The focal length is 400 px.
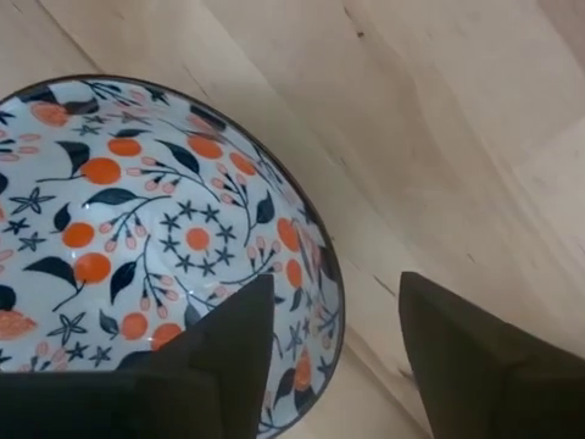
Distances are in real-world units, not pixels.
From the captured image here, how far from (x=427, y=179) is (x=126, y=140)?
10.5 cm

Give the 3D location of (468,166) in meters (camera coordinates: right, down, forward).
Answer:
(0.062, -0.019, 0.137)

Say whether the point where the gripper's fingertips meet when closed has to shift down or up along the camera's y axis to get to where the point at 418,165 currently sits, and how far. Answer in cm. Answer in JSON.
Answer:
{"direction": "up", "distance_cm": 3.9}

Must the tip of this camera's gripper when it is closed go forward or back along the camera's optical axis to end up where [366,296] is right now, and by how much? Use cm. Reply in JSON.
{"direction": "forward", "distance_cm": 5.2}

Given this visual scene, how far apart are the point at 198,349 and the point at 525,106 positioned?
12.7 cm

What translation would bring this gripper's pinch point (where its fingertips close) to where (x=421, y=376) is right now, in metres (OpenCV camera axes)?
(0.016, 0.017, -0.018)

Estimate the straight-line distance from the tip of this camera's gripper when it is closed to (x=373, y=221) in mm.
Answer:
49

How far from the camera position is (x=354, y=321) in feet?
0.54

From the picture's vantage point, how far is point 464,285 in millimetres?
151

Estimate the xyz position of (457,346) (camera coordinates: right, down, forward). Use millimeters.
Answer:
(32, 24, 74)

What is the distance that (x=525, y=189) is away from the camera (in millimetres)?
136

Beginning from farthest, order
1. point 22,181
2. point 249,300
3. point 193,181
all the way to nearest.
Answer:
1. point 193,181
2. point 22,181
3. point 249,300

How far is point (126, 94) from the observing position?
100 millimetres

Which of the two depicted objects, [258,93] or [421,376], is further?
[258,93]

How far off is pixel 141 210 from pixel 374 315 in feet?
0.34

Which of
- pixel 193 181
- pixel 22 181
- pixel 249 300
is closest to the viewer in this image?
pixel 249 300

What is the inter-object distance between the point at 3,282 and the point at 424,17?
0.536ft

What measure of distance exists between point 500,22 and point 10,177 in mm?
159

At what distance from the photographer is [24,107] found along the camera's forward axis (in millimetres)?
103

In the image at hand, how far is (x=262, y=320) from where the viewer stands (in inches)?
3.34

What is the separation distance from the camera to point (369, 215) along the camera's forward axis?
0.15 metres

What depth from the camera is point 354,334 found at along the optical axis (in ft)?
0.55

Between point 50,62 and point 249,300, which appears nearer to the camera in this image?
point 249,300

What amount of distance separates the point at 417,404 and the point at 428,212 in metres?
0.09

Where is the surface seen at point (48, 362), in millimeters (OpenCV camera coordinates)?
(-85, 50, 139)

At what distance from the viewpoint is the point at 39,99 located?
0.333 feet

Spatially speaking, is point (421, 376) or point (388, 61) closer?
point (421, 376)
